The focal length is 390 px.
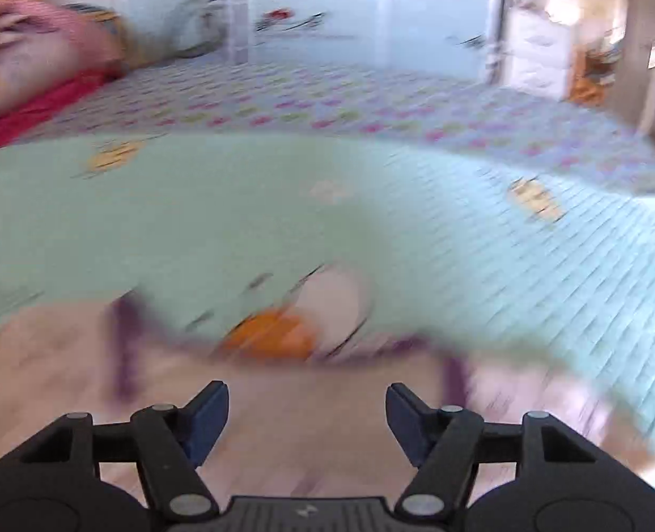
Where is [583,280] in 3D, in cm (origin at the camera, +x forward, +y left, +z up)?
(30.7, -23.4, -0.9)

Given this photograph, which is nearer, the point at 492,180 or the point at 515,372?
the point at 515,372

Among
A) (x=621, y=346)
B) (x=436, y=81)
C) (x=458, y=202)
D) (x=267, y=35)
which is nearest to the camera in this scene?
(x=621, y=346)

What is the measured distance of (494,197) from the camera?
1.366 feet

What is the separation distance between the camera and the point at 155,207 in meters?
0.377

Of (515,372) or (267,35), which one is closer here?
(515,372)

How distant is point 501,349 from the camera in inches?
9.59

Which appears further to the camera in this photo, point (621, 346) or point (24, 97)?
point (24, 97)

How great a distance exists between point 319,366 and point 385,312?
0.065 metres

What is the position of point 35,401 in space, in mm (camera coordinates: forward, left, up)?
(181, 177, -79)

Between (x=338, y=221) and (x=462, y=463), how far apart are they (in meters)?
0.305

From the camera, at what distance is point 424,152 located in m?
0.509

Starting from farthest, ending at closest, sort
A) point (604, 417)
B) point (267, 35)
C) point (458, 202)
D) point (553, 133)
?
point (267, 35)
point (553, 133)
point (458, 202)
point (604, 417)

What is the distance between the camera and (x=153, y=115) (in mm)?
667

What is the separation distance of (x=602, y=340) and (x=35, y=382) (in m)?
0.403

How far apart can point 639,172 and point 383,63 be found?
1.474 m

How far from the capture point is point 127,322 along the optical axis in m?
0.250

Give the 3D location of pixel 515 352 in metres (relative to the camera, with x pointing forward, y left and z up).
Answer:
(0.242, -0.128, -0.056)

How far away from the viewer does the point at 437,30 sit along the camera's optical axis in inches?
64.00

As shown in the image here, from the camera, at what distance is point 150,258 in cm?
31.0

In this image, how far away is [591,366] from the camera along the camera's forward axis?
0.754ft

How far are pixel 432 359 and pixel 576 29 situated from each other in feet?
6.930

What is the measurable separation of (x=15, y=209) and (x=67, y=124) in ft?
1.419
